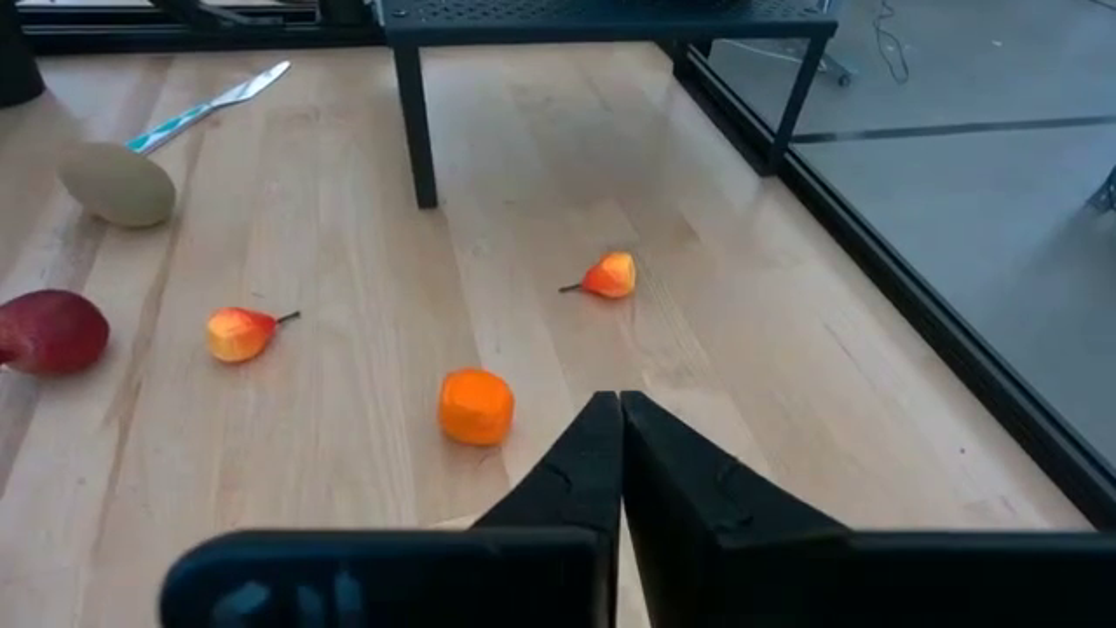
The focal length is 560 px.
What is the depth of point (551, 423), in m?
0.319
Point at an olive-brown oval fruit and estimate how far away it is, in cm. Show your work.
Pixel: (114, 180)
Edge pixels: (102, 216), (134, 152)
Size in pixels = sqrt((134 - 102)**2 + (216 - 152)**2) = 72 px
Real size ~ 4.9 cm
Distance from the camera = focal length * real size / size in pixels = 560 * 4.9 / 72 = 38.1 cm
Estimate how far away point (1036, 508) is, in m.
0.307
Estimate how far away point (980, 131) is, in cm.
254.0
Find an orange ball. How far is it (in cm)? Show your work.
Pixel: (475, 400)
Edge pixels: (470, 444), (481, 370)
Size in pixels = sqrt((481 - 470)**2 + (444 - 370)**2) = 75 px
Real size ~ 3.9 cm
Distance from the camera = focal length * real size / size in pixels = 560 * 3.9 / 75 = 29.1 cm
